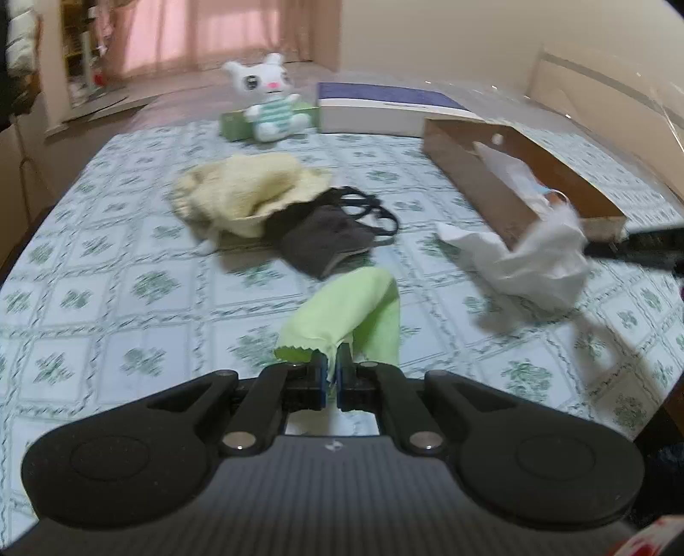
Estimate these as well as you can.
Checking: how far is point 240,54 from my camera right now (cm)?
It's roughly 163.9 cm from the lens.
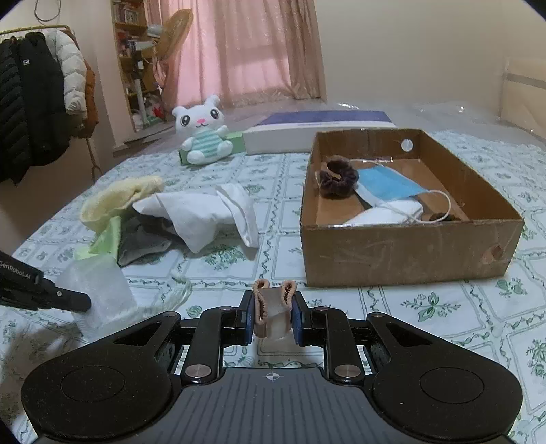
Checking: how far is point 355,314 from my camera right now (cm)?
It's roughly 19.3 cm from the lens.
